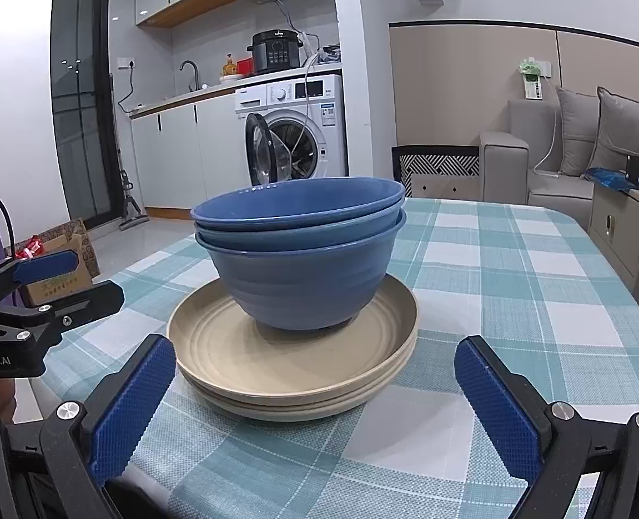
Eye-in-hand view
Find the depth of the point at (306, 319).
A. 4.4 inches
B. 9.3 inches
B
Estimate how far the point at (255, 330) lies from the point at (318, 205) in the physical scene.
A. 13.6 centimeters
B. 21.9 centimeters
A
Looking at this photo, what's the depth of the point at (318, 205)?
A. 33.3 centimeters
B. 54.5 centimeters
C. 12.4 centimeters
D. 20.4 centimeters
A
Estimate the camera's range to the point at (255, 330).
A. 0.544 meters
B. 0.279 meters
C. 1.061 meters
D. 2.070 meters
B
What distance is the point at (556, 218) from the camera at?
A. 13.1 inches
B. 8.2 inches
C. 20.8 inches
C
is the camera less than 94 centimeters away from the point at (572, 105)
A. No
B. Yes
A
